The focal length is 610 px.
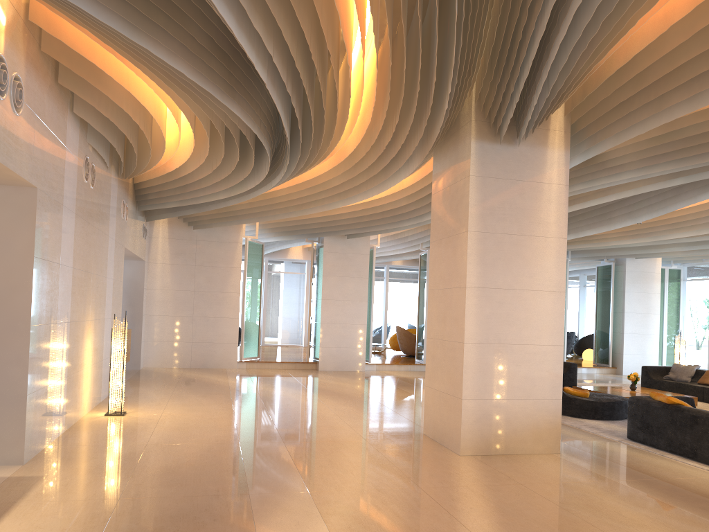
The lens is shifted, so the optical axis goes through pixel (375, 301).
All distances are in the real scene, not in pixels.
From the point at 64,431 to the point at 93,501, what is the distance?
2946 mm

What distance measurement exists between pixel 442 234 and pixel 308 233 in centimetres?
924

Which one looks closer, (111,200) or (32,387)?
(32,387)

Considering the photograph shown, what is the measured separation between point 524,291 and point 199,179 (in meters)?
6.66

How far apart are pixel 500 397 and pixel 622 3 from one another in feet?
13.5

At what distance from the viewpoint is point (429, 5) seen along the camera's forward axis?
6.68 metres

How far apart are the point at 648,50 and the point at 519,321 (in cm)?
301

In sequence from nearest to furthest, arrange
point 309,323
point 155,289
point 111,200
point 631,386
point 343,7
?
point 343,7, point 111,200, point 631,386, point 155,289, point 309,323

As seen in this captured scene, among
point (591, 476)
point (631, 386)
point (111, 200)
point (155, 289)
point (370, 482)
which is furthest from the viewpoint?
point (155, 289)

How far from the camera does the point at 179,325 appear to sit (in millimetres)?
15484

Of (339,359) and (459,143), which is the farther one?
(339,359)

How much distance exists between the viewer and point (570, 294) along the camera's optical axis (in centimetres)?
2610

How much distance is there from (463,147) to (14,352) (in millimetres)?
5107

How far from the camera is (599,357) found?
63.3 ft

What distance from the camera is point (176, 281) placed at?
15476 mm

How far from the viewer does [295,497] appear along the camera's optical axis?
5.05m

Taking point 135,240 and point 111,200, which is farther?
point 135,240

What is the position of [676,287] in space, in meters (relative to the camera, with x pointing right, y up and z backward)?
(9.56, 0.43, -19.50)

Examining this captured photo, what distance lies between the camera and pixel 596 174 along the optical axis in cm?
873

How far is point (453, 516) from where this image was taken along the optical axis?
4727mm

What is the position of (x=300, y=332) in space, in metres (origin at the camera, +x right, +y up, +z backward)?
(-2.89, -1.18, -23.67)

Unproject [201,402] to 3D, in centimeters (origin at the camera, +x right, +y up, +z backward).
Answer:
(-281, -164, -991)

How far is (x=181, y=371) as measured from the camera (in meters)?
14.6
